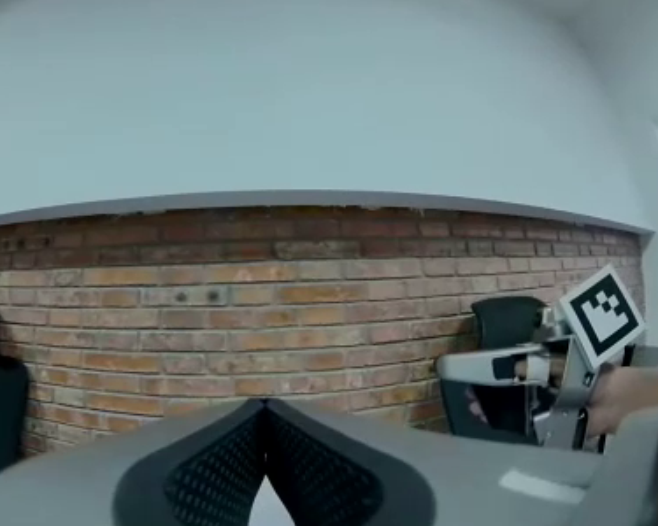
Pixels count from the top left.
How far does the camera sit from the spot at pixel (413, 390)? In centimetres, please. 72 cm
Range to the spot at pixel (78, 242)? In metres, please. 0.53 m
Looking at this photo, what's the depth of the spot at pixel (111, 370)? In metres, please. 0.51 m
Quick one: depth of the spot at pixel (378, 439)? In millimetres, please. 75 mm
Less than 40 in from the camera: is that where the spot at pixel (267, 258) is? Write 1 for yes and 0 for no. 1
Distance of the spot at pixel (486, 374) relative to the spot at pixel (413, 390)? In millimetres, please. 564 mm
